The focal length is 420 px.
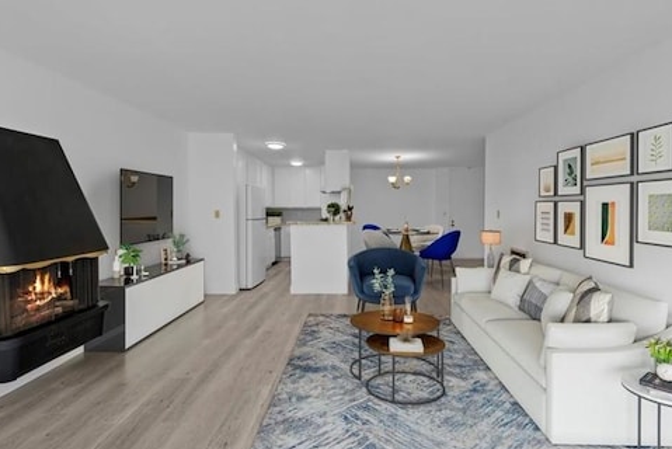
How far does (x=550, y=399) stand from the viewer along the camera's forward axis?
2.25 metres

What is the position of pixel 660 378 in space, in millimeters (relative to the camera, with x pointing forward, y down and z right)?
(1946, 742, 1568)

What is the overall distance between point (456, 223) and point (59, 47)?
8.74 metres

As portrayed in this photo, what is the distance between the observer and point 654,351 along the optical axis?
197 cm

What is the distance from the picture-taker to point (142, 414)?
9.08ft

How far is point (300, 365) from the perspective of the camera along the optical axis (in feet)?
11.5

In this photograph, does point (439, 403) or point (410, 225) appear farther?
point (410, 225)

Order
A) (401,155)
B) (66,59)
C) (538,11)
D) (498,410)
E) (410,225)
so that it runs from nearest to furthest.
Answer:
(538,11), (498,410), (66,59), (401,155), (410,225)

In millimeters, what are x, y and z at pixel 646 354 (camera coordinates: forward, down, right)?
(2200, 708, 1696)

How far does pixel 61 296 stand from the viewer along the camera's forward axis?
3091 millimetres

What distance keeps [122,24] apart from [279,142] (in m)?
4.03

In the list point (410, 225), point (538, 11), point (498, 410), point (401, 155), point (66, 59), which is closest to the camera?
point (538, 11)

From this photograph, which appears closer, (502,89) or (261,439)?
(261,439)

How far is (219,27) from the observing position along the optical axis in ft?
8.15

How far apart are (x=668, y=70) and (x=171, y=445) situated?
3689 millimetres

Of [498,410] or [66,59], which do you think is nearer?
[498,410]

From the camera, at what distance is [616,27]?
7.68ft

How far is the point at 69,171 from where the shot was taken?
127 inches

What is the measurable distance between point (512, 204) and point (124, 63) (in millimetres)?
4372

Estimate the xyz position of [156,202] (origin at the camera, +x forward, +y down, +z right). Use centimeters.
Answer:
(499, -26, -206)

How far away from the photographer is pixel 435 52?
2.79m

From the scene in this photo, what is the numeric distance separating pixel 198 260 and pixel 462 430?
4.12m

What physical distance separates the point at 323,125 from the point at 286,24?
9.24ft
